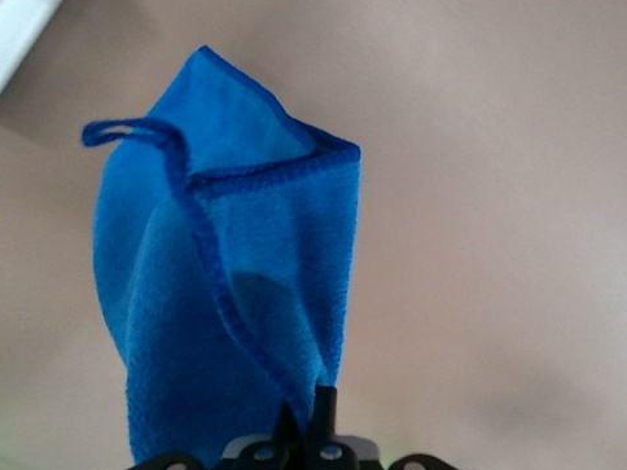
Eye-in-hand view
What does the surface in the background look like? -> It is a plain, pale beige surface that looks slightly blurry.
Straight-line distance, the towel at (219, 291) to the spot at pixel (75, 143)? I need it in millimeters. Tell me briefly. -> Roughly 339 millimeters in a straight line.
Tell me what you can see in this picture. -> I can see a folded blue cloth with darker blue stitched edging and a small loop, at the tips of my black gripper, against a plain beige background.
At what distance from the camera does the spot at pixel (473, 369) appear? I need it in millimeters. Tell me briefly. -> That's 803 millimeters.
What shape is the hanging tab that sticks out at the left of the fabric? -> A narrow loop
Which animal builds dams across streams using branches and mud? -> Beavers build dams from branches and mud.
